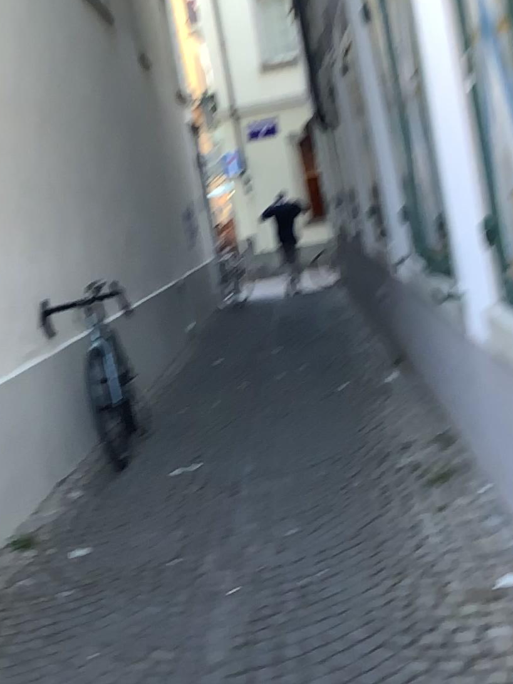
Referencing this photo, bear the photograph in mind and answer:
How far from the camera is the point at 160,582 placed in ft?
12.0

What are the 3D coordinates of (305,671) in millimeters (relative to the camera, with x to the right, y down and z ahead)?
(132, 896, 2754)

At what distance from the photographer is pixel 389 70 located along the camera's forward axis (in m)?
4.51

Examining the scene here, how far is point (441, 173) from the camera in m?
3.61

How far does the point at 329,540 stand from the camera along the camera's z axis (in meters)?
3.81

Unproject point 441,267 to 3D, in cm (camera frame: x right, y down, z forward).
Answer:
(76, -31, 414)

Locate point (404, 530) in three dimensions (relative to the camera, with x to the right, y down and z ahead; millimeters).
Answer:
(543, 696, 3739)

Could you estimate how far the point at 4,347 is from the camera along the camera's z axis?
4.94 meters

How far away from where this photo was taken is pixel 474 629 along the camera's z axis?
2.77 metres

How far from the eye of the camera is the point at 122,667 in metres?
2.98

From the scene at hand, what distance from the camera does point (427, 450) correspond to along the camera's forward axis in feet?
15.7

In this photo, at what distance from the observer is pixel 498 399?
3367 millimetres
